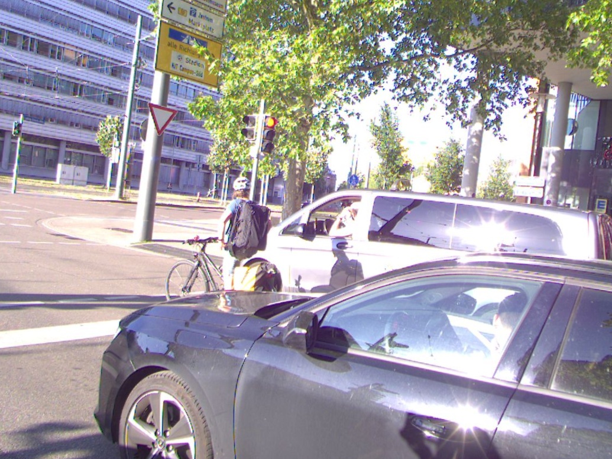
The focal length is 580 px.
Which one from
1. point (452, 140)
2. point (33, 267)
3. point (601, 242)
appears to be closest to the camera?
point (601, 242)

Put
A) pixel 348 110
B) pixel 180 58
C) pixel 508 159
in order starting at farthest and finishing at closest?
1. pixel 508 159
2. pixel 348 110
3. pixel 180 58

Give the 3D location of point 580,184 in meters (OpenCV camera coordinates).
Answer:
(18.24, -2.90, 37.72)

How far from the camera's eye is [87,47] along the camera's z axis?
2580 inches

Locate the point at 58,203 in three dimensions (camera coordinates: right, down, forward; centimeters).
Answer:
(-1087, -114, 2634)

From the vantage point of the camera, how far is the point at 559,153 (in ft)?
112

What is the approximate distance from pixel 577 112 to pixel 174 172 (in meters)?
54.9

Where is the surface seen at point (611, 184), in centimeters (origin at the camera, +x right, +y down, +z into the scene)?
(1813, -255, 3373)

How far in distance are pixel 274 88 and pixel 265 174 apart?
2.87 m

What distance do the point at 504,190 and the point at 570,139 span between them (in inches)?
495

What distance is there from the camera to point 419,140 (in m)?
49.0

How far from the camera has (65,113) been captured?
213 ft

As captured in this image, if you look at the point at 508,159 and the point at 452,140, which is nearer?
the point at 452,140

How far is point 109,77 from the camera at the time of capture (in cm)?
6849

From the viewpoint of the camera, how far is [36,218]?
18765 millimetres

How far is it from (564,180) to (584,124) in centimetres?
413

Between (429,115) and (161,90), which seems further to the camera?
(161,90)

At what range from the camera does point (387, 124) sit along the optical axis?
37993 millimetres

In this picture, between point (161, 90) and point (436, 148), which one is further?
point (161, 90)

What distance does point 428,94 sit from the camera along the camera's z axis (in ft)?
58.5

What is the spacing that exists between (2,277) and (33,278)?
39 centimetres

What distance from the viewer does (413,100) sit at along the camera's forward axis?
18193 millimetres

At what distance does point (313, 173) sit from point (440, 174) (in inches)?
440
